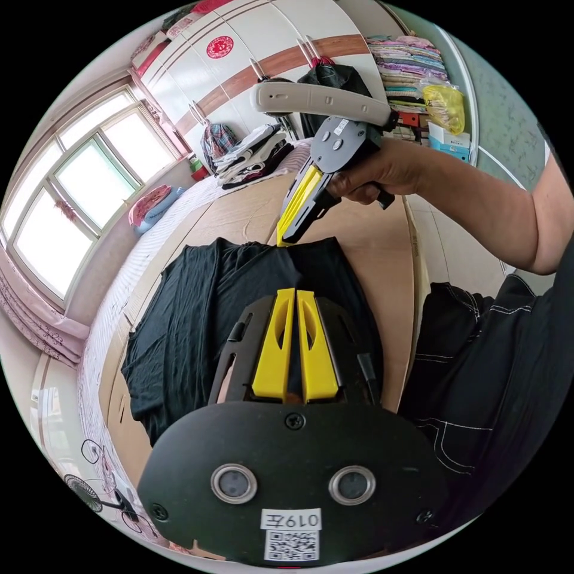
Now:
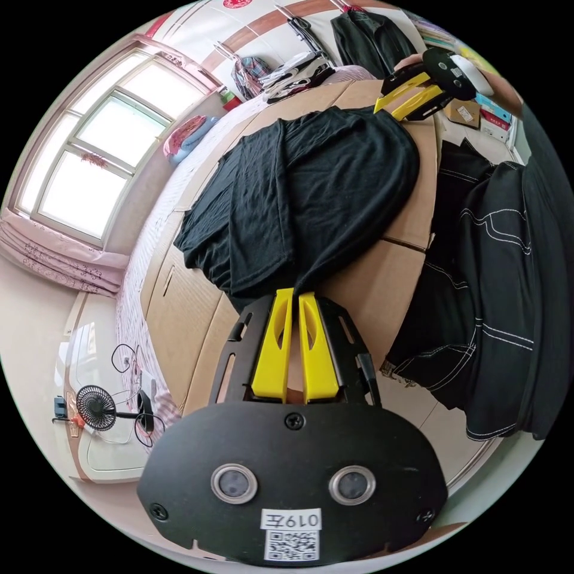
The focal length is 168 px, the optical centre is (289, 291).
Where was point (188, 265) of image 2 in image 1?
[135, 418]
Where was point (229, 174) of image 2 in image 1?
[166, 309]
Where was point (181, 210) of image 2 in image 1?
[129, 320]
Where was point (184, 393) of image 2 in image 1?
out of view
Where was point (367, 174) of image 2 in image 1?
hidden
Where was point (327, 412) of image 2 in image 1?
on the gripper
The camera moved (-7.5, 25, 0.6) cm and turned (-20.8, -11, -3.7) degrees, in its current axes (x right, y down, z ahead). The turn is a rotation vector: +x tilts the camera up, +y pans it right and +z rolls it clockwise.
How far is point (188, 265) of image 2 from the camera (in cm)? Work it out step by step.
Match in image 1: (135, 418)
Lens distortion: too large to triangulate
Estimated depth ≈ 39.0 cm
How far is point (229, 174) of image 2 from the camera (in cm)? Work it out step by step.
Match in image 1: (166, 309)
Lens distortion: too large to triangulate
Estimated depth ≈ 44.5 cm
